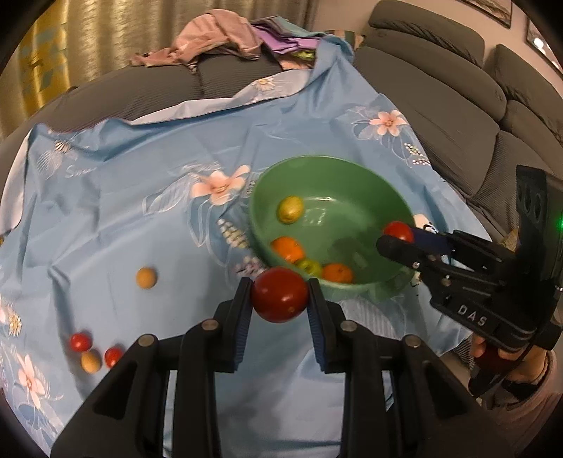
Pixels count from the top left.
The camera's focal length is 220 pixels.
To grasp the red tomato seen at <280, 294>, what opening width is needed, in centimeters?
2.9 centimeters

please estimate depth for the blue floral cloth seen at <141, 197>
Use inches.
10.9 inches

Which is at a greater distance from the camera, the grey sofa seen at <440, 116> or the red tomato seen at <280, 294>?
The grey sofa

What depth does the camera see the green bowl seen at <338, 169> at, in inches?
12.2 inches

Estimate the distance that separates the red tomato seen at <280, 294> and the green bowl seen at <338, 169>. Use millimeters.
256 millimeters

